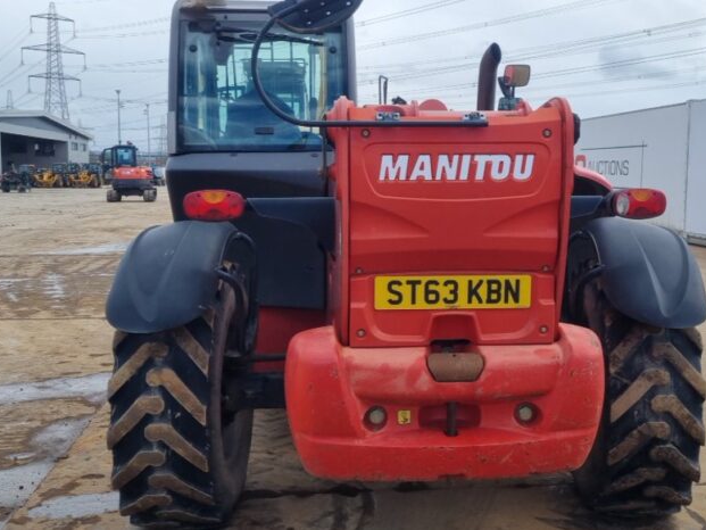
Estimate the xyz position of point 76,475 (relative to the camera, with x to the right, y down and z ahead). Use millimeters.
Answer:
(-1408, 1076, 4388)

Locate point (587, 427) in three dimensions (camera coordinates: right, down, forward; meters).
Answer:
(0.82, 0.57, 2.94)

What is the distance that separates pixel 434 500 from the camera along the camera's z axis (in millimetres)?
3940

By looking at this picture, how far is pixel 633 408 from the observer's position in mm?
3234

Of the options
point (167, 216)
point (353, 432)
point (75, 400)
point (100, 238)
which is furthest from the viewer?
point (167, 216)

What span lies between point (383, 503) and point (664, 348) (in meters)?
1.49

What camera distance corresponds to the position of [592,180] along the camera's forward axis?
4188mm

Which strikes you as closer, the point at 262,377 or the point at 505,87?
the point at 262,377

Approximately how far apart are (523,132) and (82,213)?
2608 centimetres

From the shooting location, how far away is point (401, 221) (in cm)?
291

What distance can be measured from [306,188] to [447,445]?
2039 millimetres

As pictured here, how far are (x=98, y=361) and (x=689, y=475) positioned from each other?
5.03 m

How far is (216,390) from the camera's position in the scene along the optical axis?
330 cm

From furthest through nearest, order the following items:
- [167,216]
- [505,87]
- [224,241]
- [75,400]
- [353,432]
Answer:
[167,216] > [75,400] > [505,87] > [224,241] > [353,432]

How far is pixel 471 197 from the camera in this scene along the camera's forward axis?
2881mm

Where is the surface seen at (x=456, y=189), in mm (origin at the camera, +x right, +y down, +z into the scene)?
(352, -257, 2868)

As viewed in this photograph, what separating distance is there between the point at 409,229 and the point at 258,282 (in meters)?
1.57

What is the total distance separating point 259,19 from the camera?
517 centimetres

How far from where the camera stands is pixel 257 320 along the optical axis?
12.6 ft

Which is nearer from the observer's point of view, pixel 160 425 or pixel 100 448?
pixel 160 425

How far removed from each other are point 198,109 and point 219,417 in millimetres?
2439

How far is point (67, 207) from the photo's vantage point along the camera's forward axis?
31.0 m

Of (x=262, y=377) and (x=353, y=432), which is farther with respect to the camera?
(x=262, y=377)
